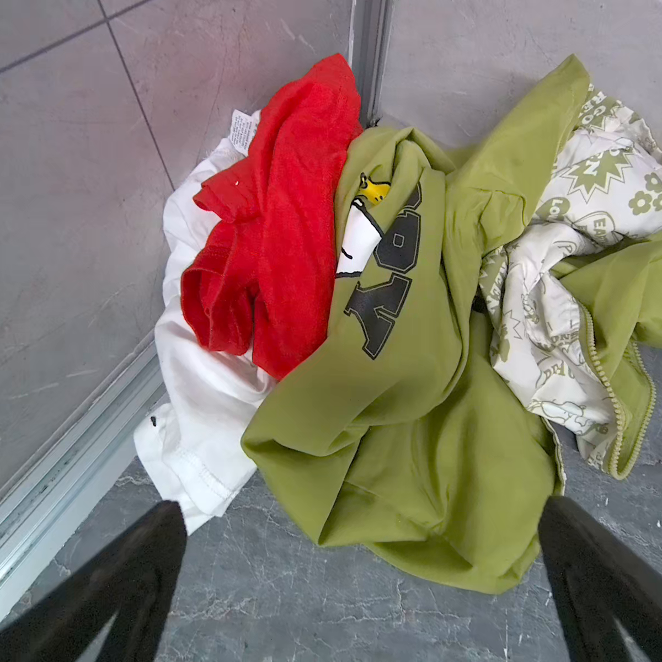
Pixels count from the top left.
If you covered the half of the photo that doesn't show the part of the cream printed cloth at <597, 188>, which half would stay visible, right or left? right
Suppose the image is cut in two down the middle and only the left piece is saved. Is the part of the cream printed cloth at <597, 188> in the saved piece? no
